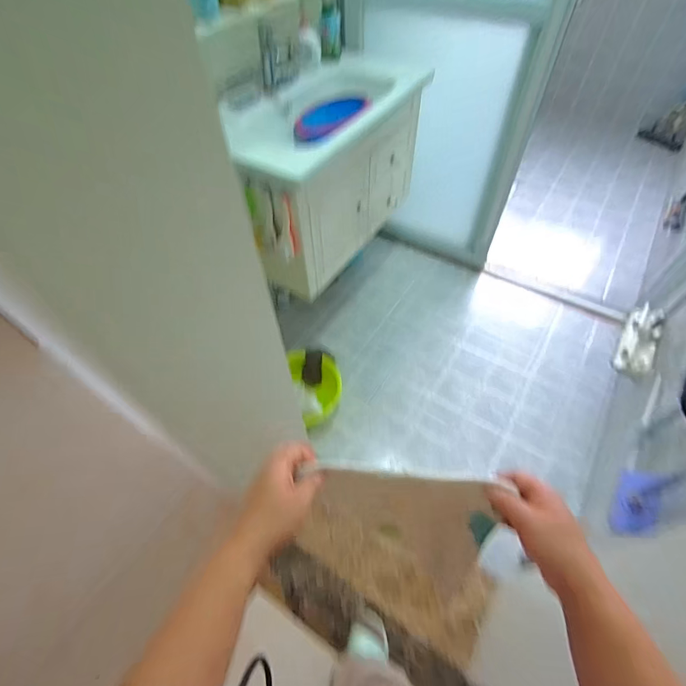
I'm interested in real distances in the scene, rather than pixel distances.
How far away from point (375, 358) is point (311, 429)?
0.424 metres

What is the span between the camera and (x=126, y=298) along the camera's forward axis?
0.537 m

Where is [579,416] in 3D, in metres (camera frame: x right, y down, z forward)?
(0.948, 0.296, 1.513)

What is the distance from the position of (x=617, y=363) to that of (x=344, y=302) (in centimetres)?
117.4

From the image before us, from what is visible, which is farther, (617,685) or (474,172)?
(474,172)

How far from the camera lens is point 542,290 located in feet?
6.484

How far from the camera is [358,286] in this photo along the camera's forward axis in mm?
1980

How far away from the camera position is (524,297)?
6.627ft

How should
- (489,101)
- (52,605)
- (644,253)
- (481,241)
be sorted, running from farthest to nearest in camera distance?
(644,253), (481,241), (489,101), (52,605)

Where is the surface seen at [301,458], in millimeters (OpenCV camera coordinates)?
(-46, 127, 414)

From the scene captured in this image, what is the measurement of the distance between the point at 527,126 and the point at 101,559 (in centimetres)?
219.7

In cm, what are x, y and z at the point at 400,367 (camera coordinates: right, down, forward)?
(25.0, 10.6, 164.3)

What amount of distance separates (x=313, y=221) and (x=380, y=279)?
0.882m

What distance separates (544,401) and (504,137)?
1091 millimetres

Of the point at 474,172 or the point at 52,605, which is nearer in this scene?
the point at 52,605

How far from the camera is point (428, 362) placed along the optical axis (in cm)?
166.2

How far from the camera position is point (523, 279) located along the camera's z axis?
2037 mm

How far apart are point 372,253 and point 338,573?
5.015 ft

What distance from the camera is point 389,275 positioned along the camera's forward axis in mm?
2034

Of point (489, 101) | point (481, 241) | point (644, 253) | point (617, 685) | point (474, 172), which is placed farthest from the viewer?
point (644, 253)

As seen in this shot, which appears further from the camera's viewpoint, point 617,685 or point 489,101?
point 489,101

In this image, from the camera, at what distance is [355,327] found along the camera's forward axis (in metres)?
1.794

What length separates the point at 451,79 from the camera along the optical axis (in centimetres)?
153.1
